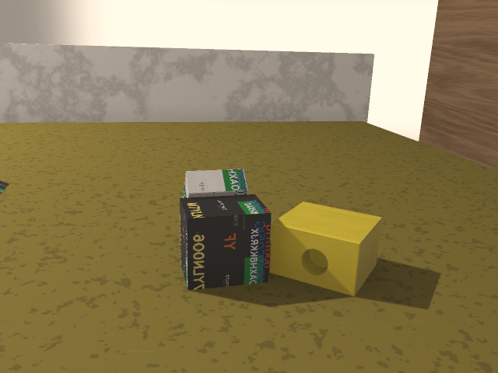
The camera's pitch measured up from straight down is 73°.
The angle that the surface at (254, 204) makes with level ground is 0°.
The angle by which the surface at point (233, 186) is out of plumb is 51°.
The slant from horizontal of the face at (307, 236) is 89°.
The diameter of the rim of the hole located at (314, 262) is 0.019m.
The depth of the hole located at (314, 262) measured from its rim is 0.014m.
